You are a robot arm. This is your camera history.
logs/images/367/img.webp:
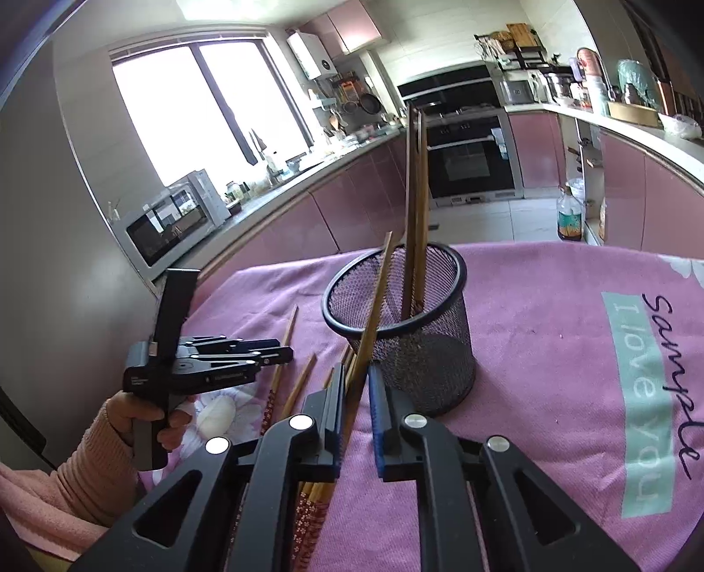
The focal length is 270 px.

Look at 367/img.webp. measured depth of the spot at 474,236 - 1.7 metres.
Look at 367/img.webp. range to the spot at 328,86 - 1.9 metres.
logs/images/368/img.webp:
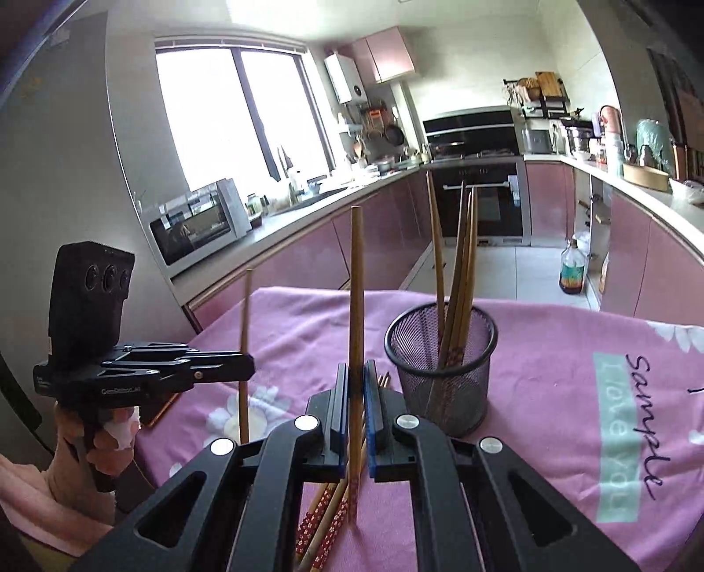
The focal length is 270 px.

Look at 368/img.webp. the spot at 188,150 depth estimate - 1.1 metres.
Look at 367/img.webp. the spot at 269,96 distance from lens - 1.7 metres.
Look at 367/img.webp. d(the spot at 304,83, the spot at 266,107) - 0.4 metres.
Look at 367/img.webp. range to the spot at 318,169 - 1.1 metres.
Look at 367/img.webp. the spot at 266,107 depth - 1.6 metres.
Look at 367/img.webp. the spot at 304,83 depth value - 1.7 metres.
